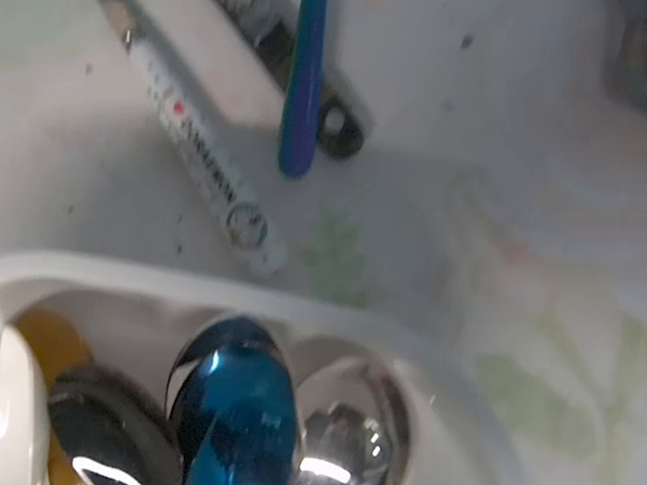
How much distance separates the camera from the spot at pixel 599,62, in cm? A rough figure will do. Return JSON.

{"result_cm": 22}

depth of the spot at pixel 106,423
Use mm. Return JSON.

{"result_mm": 150}

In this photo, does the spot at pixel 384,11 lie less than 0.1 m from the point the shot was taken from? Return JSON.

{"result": false}

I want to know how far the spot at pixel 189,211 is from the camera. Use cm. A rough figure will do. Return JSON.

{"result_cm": 20}

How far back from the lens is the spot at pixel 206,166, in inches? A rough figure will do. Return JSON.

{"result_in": 8}

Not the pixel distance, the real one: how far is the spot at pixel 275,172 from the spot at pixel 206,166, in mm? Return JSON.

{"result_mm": 24}

